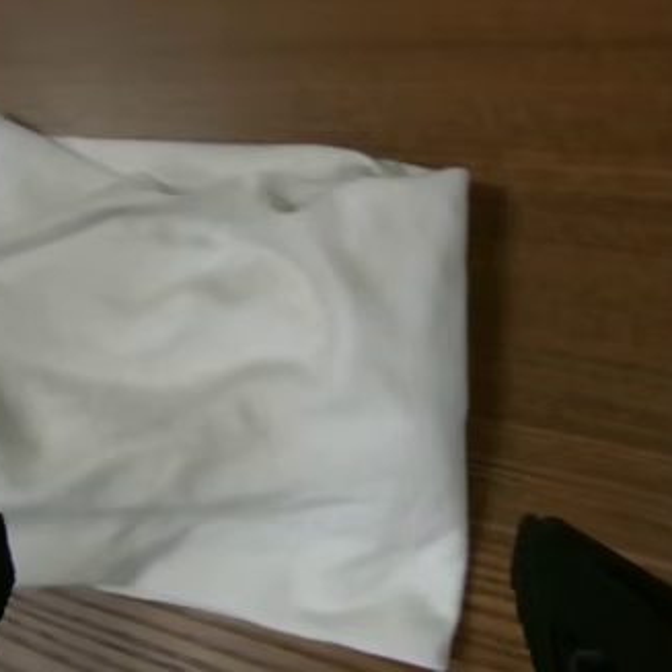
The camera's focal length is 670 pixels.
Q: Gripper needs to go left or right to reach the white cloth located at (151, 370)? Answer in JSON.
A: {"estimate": "left"}
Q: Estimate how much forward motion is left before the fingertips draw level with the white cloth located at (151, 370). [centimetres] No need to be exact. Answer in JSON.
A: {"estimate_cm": 14}
